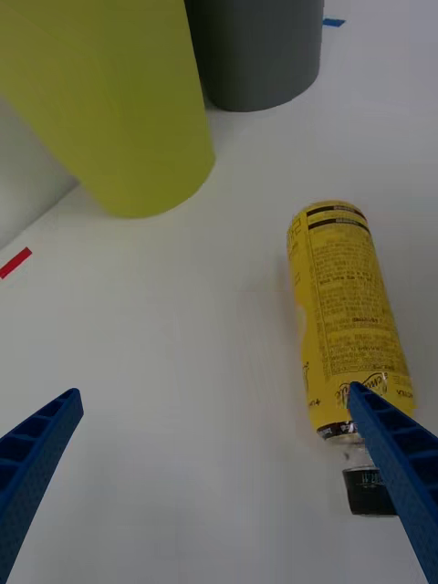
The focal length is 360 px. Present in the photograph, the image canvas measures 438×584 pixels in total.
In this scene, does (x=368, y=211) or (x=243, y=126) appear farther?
(x=243, y=126)

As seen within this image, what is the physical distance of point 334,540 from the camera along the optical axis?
0.209 metres

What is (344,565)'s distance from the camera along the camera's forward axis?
0.203 meters

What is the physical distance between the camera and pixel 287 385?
0.264 meters

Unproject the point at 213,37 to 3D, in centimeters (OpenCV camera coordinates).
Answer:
(-0.4, -28.7, 39.8)

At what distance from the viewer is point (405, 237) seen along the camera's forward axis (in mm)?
301

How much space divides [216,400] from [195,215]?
0.205m

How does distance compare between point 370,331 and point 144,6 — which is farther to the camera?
point 144,6

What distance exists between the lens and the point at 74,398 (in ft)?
0.439

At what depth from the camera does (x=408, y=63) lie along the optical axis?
0.437 meters

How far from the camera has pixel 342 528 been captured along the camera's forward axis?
211 millimetres

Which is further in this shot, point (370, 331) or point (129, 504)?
point (129, 504)

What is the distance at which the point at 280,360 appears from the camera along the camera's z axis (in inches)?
10.83

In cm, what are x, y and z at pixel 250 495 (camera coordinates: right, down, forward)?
(2.1, 13.2, 23.3)

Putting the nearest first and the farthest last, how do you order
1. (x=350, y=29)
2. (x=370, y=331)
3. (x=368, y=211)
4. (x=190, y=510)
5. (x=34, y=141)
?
1. (x=370, y=331)
2. (x=190, y=510)
3. (x=368, y=211)
4. (x=34, y=141)
5. (x=350, y=29)

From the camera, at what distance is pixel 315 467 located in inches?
9.11

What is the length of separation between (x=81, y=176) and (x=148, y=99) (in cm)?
11.4

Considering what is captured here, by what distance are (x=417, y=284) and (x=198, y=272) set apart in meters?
0.188

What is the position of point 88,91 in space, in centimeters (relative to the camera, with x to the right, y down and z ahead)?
(-10.0, -15.7, 27.6)

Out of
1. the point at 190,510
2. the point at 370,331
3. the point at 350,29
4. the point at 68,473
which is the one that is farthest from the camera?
the point at 350,29

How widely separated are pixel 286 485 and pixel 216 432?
5.9 cm

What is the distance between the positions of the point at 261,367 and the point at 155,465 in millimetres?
106

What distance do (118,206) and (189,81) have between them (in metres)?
0.147
